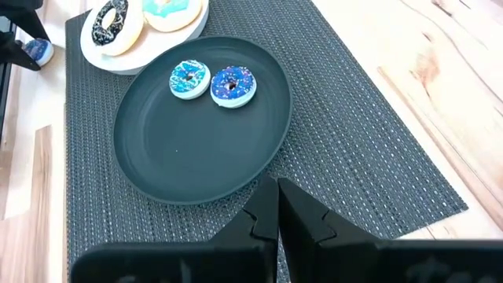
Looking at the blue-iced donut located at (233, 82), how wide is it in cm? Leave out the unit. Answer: 4.9
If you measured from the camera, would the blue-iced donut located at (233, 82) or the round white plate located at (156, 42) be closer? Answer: blue-iced donut
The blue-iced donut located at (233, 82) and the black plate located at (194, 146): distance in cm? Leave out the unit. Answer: 8.1
